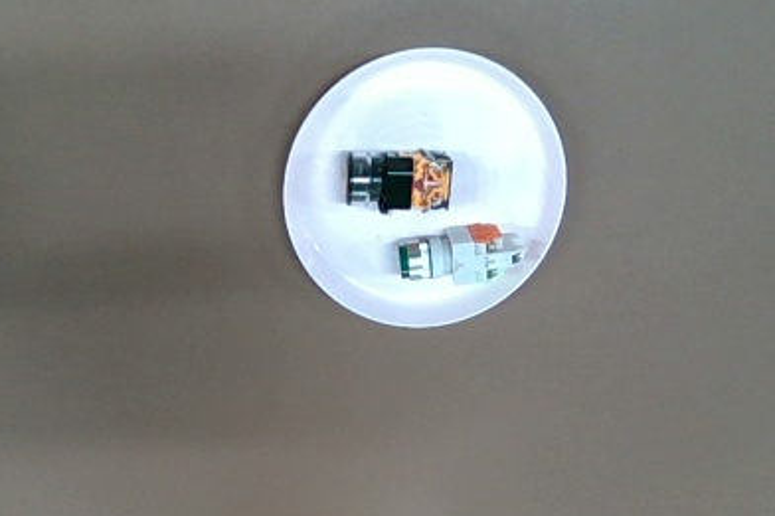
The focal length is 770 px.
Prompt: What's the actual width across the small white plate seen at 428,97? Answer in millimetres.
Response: 184 mm.

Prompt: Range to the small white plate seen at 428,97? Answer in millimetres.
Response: 485 mm.

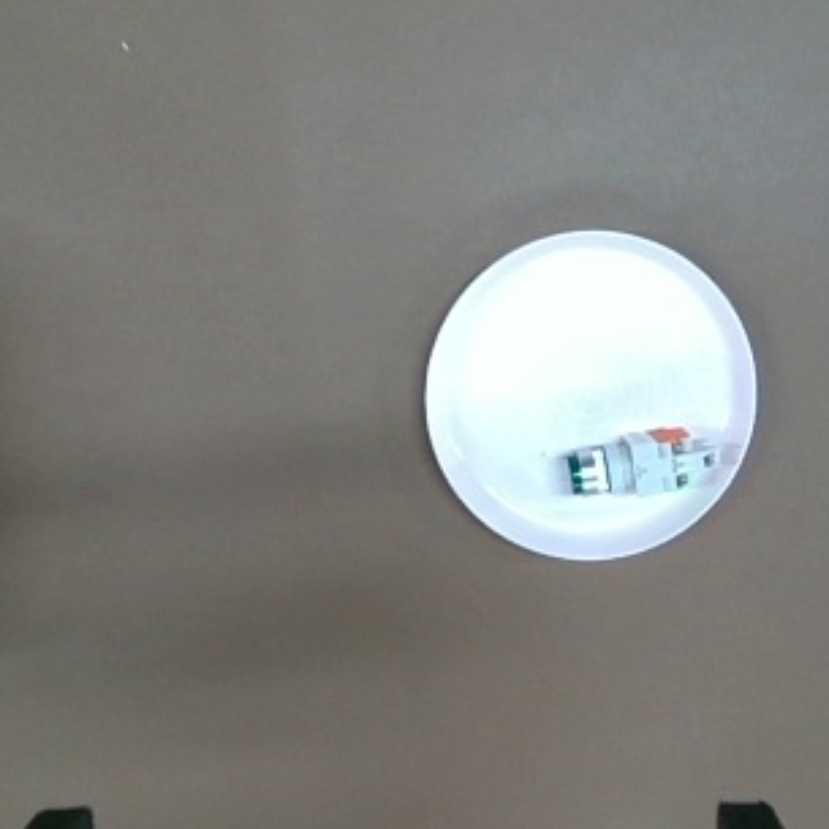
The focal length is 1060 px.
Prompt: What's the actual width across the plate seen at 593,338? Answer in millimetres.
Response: 187 mm.

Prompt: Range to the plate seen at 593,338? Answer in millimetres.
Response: 596 mm.

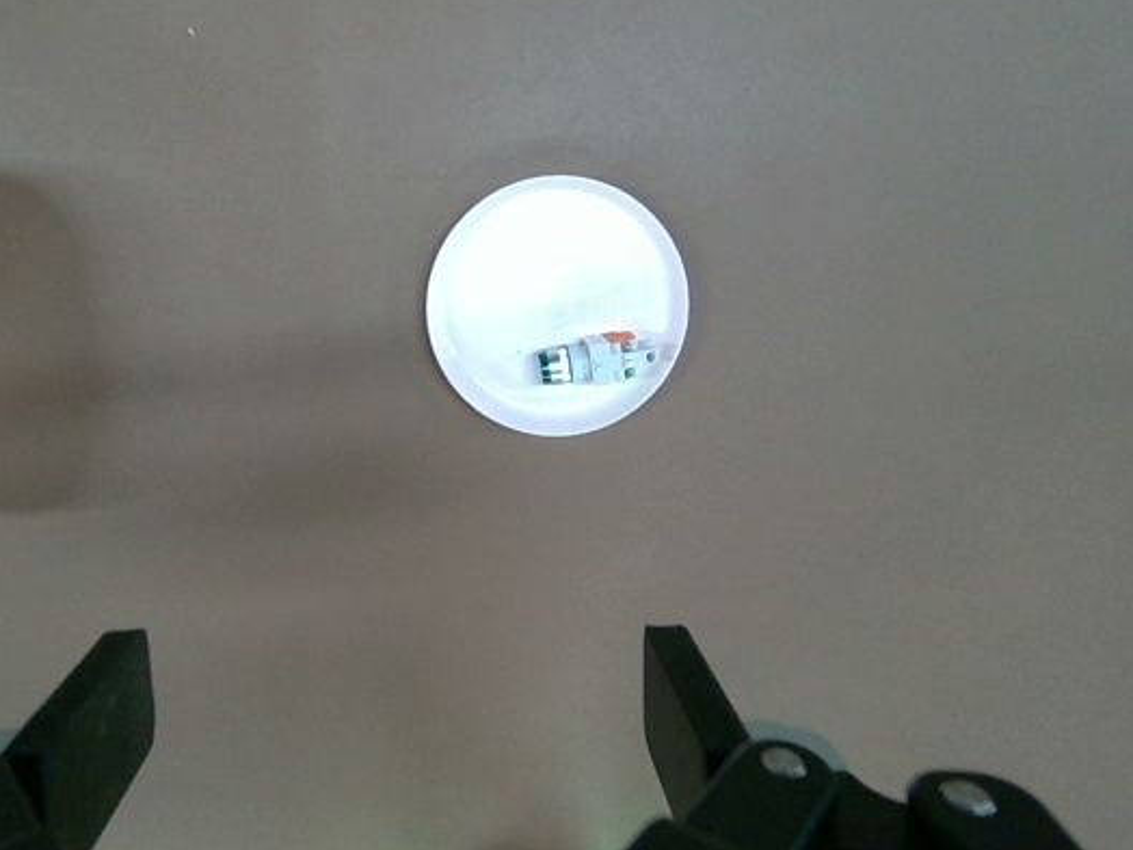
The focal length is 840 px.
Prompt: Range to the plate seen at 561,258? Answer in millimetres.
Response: 599 mm.

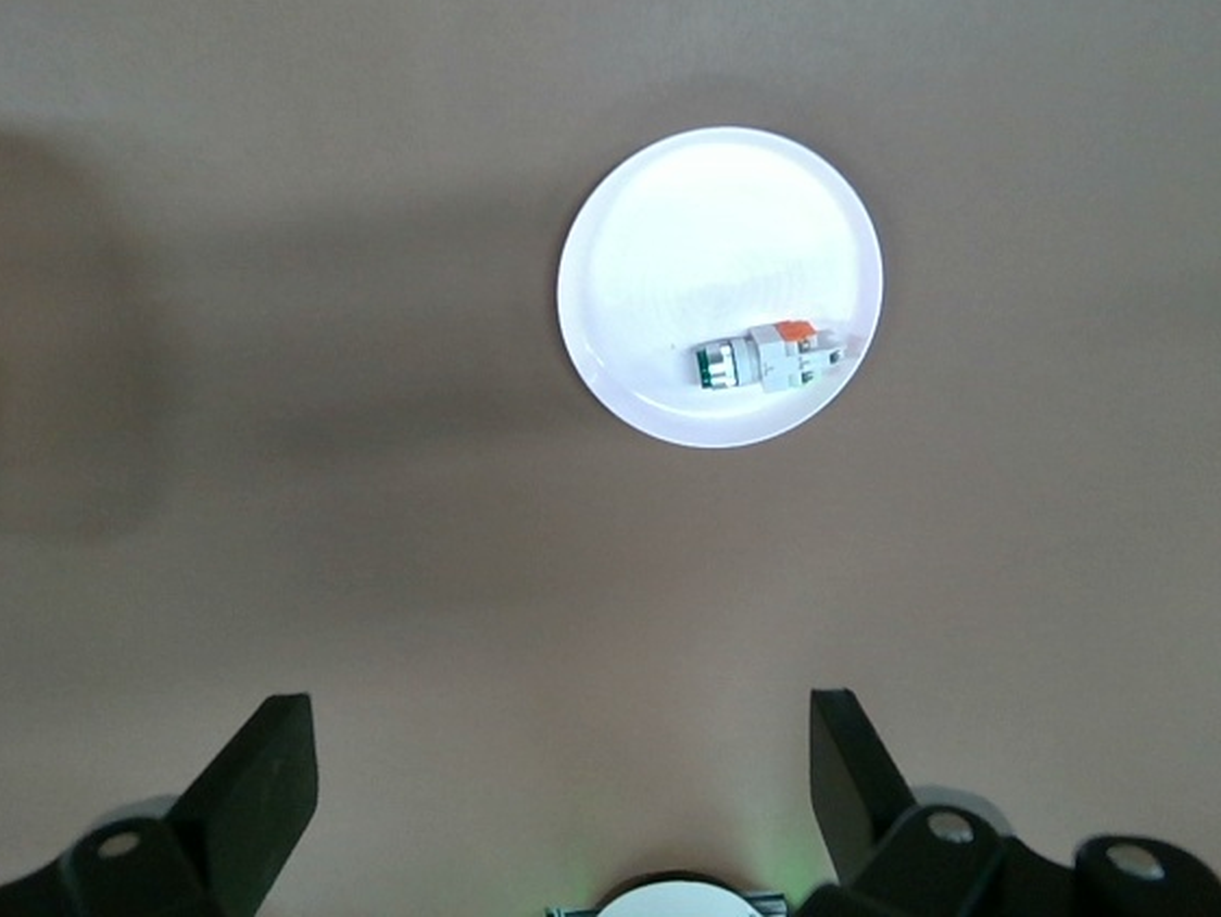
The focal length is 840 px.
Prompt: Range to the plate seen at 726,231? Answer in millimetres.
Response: 479 mm.

